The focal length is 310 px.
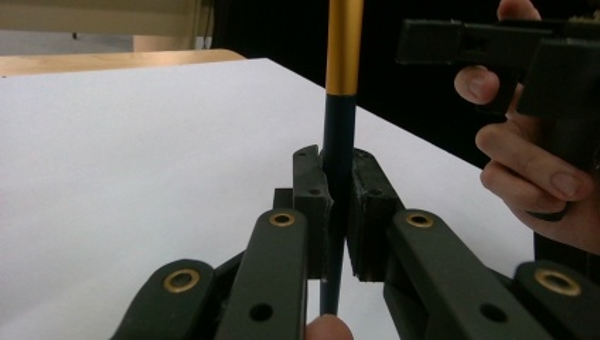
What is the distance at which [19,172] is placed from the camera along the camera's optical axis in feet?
0.696

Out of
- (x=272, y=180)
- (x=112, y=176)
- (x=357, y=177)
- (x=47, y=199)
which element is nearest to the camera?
(x=357, y=177)

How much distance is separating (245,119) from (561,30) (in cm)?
29.0

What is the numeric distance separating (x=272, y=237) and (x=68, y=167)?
23.2cm

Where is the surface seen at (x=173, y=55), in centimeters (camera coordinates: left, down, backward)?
(21.3, -19.1, -51.3)

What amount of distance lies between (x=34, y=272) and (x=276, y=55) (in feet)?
4.038

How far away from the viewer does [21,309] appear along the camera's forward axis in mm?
147

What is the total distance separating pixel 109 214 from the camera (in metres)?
0.206

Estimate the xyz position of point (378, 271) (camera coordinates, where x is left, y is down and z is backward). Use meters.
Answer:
(-0.022, 0.029, -0.087)

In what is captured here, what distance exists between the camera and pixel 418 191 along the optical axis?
0.344m

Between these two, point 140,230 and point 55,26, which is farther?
point 55,26

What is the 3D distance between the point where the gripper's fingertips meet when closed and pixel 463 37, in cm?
13.3

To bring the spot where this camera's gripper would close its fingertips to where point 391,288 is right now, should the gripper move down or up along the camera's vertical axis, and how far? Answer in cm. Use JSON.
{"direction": "down", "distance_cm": 2.8}

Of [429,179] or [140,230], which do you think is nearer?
[140,230]

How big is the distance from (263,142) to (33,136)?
0.649ft

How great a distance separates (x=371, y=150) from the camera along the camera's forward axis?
39.3 centimetres

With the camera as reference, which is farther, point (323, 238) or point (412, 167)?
point (412, 167)

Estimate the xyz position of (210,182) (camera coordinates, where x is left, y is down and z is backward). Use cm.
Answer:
(7.6, 1.0, -26.1)

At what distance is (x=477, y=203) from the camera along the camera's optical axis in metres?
0.361

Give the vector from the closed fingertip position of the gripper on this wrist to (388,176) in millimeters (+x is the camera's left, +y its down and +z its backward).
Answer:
(-92, 5, -243)

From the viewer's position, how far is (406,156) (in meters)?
0.409

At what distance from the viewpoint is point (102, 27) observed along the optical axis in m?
1.422

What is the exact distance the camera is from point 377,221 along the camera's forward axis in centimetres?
8.2

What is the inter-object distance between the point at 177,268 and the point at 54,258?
16.0 centimetres

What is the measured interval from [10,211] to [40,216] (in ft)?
0.052

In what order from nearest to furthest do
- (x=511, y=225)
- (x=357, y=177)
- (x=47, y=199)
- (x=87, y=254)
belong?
(x=357, y=177) → (x=87, y=254) → (x=47, y=199) → (x=511, y=225)

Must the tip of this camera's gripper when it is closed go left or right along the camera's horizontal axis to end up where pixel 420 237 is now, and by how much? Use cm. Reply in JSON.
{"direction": "right", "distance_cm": 1.7}
